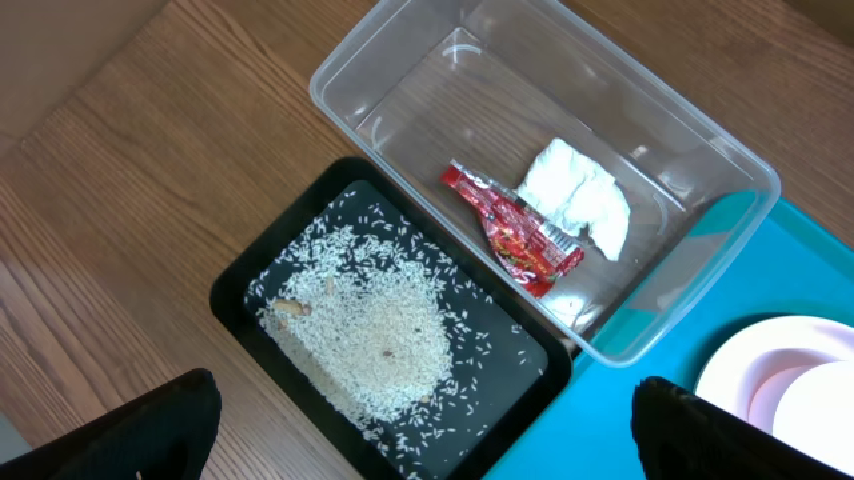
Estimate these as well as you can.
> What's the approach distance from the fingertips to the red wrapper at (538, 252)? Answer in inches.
9.9 in
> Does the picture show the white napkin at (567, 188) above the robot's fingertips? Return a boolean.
true
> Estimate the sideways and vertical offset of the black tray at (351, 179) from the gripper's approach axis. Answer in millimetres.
75 mm to the left / 58 mm down
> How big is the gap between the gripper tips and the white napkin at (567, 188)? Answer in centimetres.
31.2 cm
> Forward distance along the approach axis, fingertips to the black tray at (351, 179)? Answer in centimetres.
33.2 cm
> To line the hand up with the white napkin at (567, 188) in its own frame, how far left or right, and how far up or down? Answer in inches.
4.7 in to the right / 2.0 in down
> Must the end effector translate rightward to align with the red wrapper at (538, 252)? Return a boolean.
true
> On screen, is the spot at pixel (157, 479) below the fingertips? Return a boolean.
true
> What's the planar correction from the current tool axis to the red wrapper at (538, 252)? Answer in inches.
3.6 in to the right / 3.8 in down
